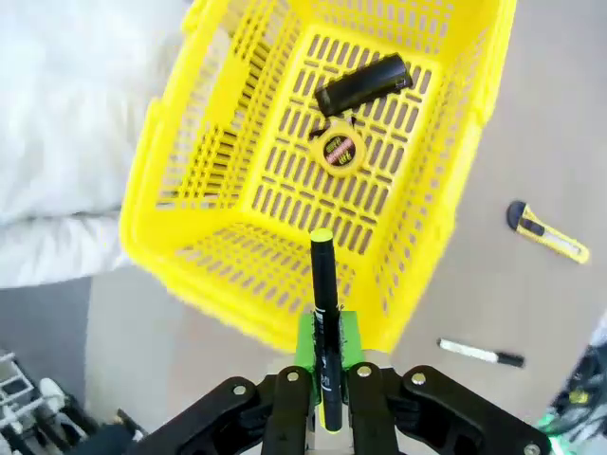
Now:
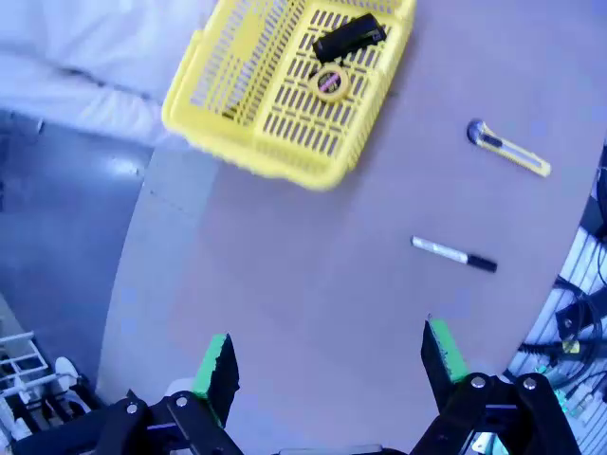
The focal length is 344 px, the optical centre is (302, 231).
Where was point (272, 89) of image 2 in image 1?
[261, 152]
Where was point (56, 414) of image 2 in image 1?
[50, 440]
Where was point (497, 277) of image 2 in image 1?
[524, 371]
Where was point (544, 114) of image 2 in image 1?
[592, 188]
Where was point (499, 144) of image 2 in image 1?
[541, 231]
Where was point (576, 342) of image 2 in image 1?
[583, 393]
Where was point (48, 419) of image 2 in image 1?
[45, 446]
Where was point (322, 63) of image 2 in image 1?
[327, 118]
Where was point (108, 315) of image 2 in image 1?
[87, 337]
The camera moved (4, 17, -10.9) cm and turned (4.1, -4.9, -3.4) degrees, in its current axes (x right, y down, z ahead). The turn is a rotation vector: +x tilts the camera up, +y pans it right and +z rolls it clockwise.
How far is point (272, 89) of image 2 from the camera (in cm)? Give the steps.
Match in image 1: (261, 152)
Lens distortion: too large to triangulate
Depth by eye ~ 55.4 cm
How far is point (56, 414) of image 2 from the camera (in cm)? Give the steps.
Match in image 1: (50, 440)
Lens distortion: too large to triangulate
Depth by eye ~ 175.7 cm
